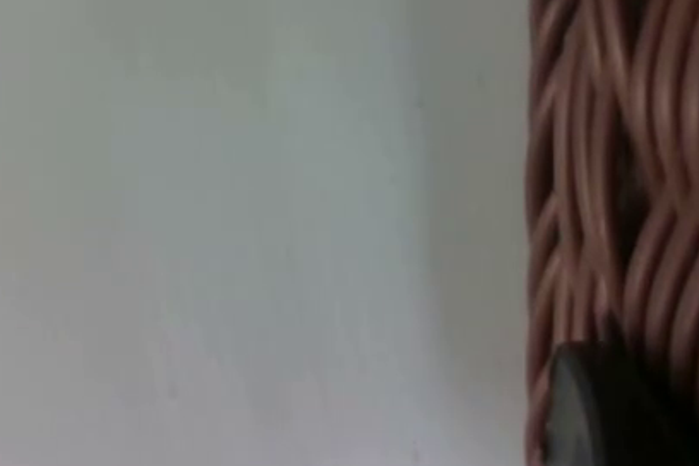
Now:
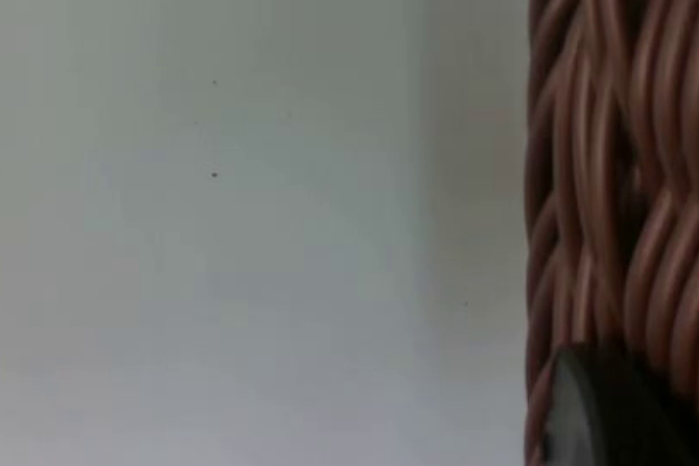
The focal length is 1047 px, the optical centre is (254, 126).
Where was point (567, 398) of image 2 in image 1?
on the gripper
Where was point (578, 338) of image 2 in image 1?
on the gripper
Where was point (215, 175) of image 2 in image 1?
out of view
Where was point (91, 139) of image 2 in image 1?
out of view
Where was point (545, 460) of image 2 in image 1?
on the gripper
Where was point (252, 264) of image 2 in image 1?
out of view
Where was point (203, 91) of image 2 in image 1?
out of view
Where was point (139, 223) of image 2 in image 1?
out of view
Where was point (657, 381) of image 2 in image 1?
on the gripper
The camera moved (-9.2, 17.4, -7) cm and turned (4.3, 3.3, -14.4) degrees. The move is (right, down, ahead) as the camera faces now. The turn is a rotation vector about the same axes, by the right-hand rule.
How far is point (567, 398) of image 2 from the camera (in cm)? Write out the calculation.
Match in image 1: it moves with the camera, so can't triangulate
Depth ≈ 10.4 cm
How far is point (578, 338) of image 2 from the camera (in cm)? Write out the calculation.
Match in image 1: it moves with the camera, so can't triangulate
Depth ≈ 11.7 cm
